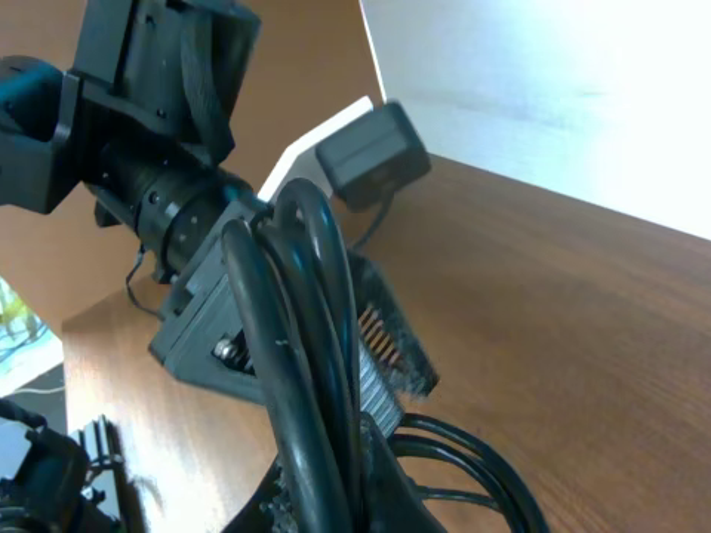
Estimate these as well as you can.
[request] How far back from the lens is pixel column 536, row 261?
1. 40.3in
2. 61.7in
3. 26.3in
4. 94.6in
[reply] 3
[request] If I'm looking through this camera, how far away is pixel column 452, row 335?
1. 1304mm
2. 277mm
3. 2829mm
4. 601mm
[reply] 4
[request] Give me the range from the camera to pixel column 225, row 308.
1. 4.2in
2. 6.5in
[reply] 2
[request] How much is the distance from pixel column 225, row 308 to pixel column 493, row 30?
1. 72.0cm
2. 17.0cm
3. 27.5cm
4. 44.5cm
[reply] 1
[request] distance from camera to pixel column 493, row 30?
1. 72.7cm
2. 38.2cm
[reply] 1
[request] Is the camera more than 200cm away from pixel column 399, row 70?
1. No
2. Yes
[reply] 1
